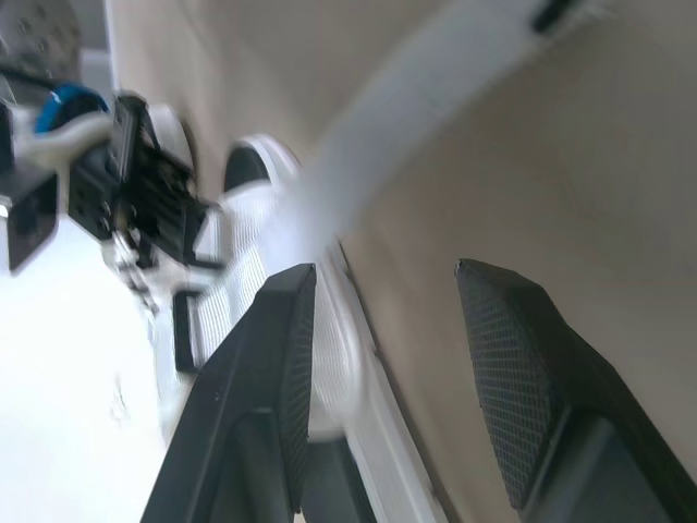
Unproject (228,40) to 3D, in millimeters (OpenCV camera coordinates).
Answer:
(-83, -147, 284)

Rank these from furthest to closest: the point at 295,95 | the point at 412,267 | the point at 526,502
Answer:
1. the point at 295,95
2. the point at 412,267
3. the point at 526,502

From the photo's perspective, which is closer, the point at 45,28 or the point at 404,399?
the point at 404,399

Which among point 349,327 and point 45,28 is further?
point 45,28

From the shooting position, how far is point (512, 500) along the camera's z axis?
0.07m

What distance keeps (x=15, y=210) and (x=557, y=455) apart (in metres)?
0.22

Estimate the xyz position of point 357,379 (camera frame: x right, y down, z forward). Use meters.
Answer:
(0.002, 0.046, 0.166)

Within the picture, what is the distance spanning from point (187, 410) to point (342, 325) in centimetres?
11.4

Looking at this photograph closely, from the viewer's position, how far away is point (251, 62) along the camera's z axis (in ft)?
0.84

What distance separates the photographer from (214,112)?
329 millimetres

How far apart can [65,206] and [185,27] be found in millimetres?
217

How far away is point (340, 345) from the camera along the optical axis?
17.1cm

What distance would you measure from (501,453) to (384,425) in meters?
0.09

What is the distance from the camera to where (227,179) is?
0.27 meters

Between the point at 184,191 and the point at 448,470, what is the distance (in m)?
0.19

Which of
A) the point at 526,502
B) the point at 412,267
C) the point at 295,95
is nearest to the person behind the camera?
the point at 526,502

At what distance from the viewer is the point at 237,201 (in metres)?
0.22

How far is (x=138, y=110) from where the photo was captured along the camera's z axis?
217mm

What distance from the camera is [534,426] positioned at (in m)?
0.07

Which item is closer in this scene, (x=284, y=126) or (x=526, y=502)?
(x=526, y=502)

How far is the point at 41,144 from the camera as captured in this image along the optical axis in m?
0.22

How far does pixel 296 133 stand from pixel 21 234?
13.5 cm

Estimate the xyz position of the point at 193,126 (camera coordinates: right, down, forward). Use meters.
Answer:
(-0.142, -0.120, 0.382)
